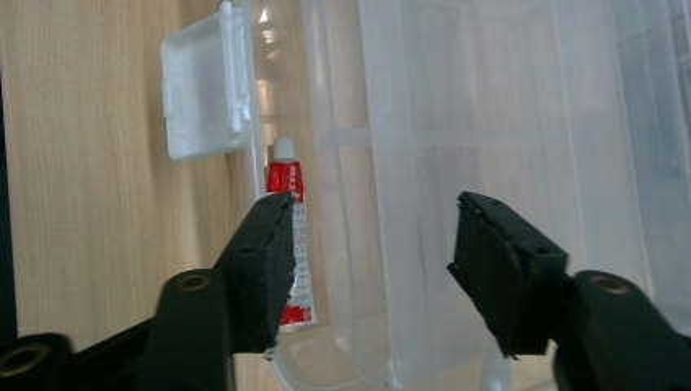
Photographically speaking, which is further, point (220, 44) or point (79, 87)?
point (79, 87)

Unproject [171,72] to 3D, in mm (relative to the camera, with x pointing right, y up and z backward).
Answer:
(-91, 65, -186)

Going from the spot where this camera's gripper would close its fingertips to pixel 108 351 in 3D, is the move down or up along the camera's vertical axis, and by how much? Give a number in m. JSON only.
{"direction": "down", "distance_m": 0.022}

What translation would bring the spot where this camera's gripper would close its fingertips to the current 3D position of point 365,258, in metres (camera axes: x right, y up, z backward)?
(0.008, -0.044, -0.173)

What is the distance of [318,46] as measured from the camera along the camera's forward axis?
11.44 inches

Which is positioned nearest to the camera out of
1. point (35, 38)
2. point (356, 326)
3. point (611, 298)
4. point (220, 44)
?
point (611, 298)

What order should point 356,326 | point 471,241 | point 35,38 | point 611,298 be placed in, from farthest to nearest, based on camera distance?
1. point 356,326
2. point 35,38
3. point 471,241
4. point 611,298

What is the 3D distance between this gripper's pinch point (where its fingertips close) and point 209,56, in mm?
127

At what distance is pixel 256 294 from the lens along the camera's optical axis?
74 mm

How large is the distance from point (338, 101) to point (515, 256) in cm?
23.9

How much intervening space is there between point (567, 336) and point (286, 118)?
9.36 inches

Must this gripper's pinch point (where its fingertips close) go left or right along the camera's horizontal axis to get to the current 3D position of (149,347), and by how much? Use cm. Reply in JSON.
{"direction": "left", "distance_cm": 3.9}

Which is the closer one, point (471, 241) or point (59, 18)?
point (471, 241)

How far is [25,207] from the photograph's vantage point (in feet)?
0.648

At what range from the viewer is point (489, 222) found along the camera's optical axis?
8.7cm

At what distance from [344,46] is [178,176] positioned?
0.565ft

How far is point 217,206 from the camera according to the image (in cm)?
24.3

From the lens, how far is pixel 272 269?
0.258 feet

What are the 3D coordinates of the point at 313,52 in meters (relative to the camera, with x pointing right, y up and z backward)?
(-0.025, 0.116, -0.288)

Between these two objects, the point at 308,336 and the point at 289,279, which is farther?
the point at 308,336

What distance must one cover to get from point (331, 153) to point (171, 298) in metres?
0.228

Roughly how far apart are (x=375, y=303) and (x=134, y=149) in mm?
207

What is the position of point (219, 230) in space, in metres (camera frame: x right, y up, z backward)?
(-0.086, -0.024, -0.241)

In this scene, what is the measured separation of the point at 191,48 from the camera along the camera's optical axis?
183mm

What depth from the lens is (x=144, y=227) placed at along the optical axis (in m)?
0.222

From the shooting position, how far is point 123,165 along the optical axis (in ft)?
0.722

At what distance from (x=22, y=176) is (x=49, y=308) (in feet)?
0.249
